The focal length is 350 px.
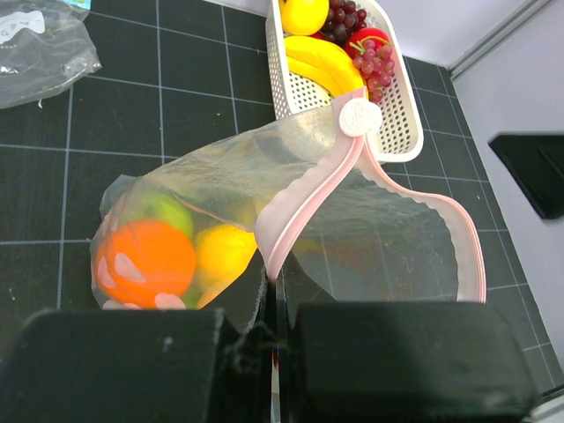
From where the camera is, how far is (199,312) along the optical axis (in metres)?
0.03

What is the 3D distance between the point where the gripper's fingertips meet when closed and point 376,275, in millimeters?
130

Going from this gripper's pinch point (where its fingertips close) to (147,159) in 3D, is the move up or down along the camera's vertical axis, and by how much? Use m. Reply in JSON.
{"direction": "up", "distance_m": 0.085}

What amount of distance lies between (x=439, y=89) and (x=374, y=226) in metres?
0.69

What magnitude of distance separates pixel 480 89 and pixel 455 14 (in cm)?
19.2

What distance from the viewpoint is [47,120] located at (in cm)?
38.9

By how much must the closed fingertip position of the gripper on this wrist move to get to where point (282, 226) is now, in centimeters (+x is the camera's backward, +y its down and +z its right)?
(4.1, -1.4, 0.3)

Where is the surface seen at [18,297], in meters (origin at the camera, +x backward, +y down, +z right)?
(-0.321, 0.079, -0.248)

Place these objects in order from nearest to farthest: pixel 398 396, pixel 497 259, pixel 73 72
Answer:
pixel 398 396, pixel 73 72, pixel 497 259

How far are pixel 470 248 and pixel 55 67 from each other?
459mm

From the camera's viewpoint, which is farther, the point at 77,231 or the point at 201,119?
the point at 201,119

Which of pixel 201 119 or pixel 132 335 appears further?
pixel 201 119

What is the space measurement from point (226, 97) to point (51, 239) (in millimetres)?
299

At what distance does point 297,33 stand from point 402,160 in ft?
0.82

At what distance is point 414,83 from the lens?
0.74m

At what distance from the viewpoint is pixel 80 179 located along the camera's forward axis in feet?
1.25

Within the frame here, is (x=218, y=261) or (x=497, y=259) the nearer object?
(x=218, y=261)

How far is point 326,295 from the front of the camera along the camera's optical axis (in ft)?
0.30

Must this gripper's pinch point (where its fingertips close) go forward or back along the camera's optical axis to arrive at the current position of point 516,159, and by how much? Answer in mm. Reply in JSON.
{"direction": "forward", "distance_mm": 99}

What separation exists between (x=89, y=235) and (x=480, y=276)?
0.36m

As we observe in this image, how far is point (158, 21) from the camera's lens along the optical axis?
0.51m

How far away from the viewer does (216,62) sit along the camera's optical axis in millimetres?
528

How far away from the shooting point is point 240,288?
98 millimetres

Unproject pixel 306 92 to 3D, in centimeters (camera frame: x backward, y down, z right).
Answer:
(-58.1, -20.4, 3.9)

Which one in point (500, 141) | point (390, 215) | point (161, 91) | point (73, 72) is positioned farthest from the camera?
point (161, 91)

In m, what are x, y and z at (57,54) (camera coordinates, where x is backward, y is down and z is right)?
(-0.397, -0.185, -0.262)

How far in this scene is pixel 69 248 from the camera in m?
0.35
